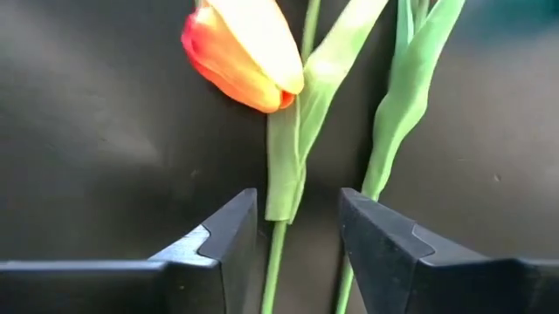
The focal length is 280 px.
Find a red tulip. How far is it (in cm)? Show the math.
Pixel: (239, 44)
Edges: (199, 72), (291, 34)
Apparent span = sqrt((291 - 199)**2 + (72 - 34)**2) = 100 px
Physical span ~ 3.6 cm
Distance from the camera = focal length * physical span / apparent span = 280 * 3.6 / 100 = 10.1 cm
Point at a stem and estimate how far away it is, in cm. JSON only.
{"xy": [280, 227], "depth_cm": 12.9}
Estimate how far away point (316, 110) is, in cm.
11.5
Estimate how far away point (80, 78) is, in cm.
11.9
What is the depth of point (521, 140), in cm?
14.3
